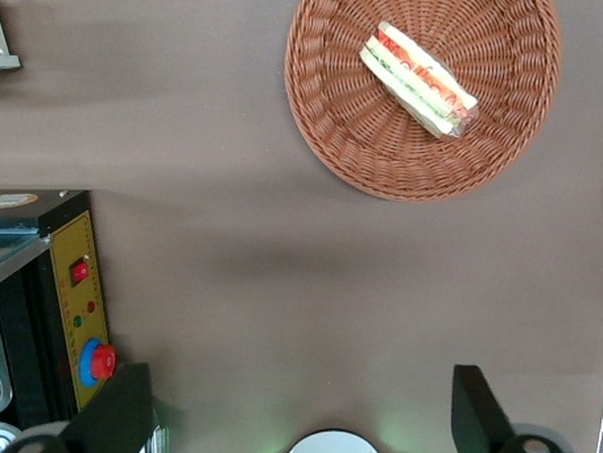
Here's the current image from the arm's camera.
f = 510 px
Where in the image can you see the brown table? Answer "N/A" if you can't see it.

[222, 255]

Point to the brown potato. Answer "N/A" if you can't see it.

N/A

Which sits closer to the camera, the spot at pixel [12, 101] or the sandwich, in this frame? Answer "N/A" if you can't see it.

the sandwich

